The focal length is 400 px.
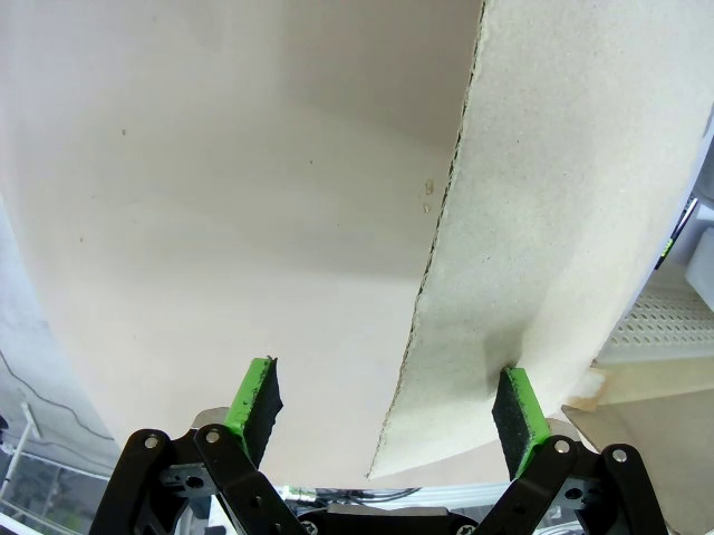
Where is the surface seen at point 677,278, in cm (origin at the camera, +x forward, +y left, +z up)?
(28.5, -29.0, -0.4)

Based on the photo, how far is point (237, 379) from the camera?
1.107 ft

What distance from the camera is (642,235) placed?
119 mm

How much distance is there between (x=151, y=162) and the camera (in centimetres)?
21.9

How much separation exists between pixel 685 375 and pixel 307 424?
0.338 metres

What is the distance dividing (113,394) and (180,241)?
22.4 centimetres

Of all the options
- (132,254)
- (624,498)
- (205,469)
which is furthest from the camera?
(132,254)

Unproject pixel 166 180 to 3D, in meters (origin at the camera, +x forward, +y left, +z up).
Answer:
(0.227, 0.118, 0.058)

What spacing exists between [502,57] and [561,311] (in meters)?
0.091

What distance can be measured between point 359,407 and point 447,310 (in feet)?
0.918

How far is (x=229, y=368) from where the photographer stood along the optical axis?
328 millimetres

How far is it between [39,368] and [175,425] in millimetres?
1978

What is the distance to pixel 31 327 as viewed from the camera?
145.4 cm

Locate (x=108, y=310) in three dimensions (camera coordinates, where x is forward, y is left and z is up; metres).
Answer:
(0.288, 0.203, -0.030)

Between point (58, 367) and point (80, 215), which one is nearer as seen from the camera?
point (80, 215)

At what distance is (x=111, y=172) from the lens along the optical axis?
8.68 inches

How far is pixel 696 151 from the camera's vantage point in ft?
0.325

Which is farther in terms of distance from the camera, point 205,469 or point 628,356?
point 628,356

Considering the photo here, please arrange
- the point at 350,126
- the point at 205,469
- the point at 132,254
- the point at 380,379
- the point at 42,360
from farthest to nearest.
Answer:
the point at 42,360 > the point at 380,379 > the point at 132,254 > the point at 350,126 > the point at 205,469

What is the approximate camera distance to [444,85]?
0.200 metres

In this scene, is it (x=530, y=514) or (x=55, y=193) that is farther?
(x=55, y=193)

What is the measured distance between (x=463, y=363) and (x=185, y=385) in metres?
0.298

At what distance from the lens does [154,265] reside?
0.264 meters
